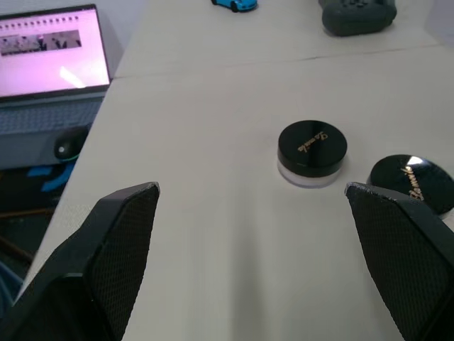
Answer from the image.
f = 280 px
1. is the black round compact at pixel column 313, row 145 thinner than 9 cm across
yes
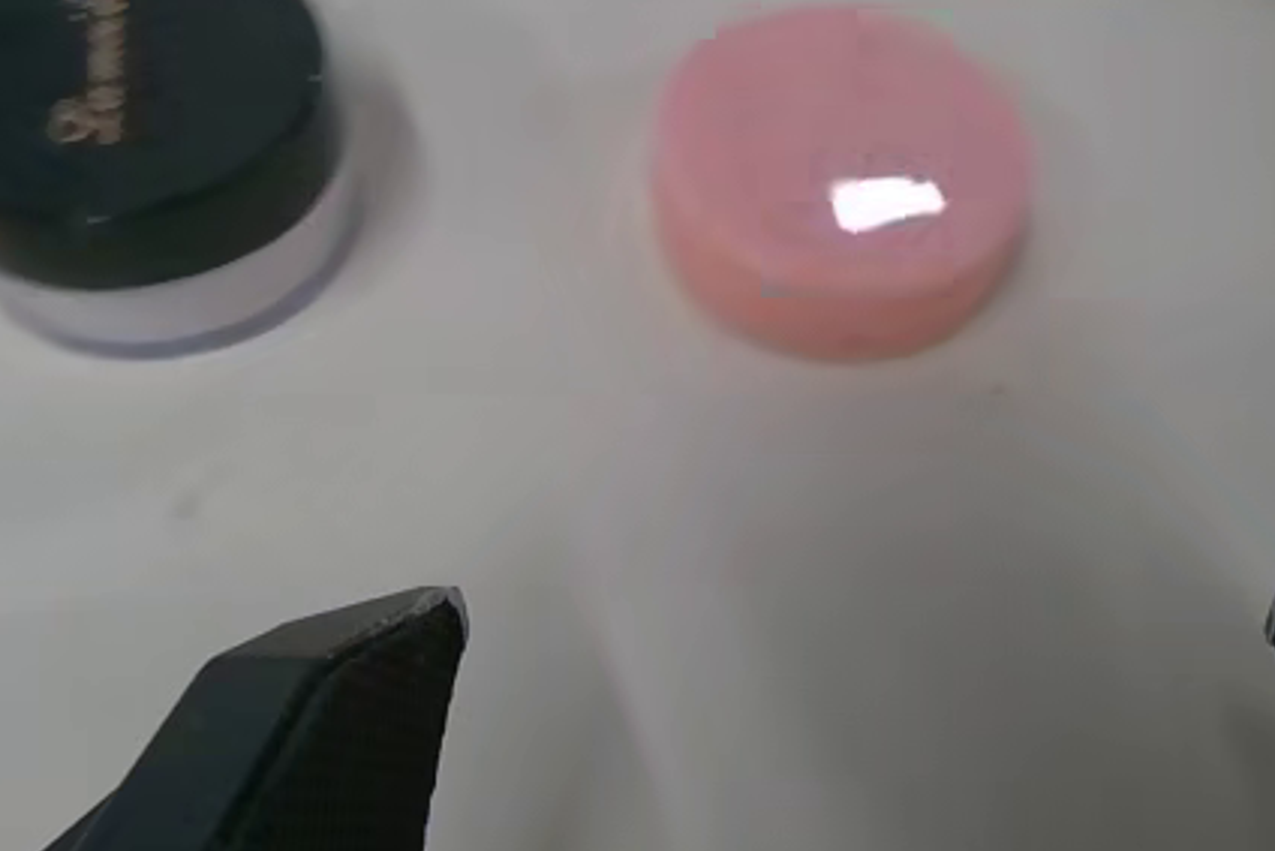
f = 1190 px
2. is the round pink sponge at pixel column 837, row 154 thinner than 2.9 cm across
no
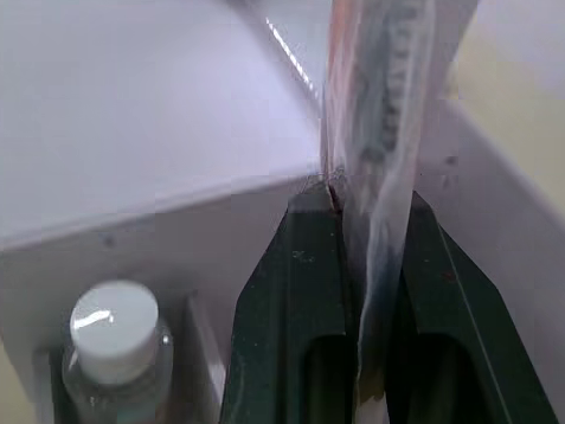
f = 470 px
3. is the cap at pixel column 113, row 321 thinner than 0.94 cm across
no
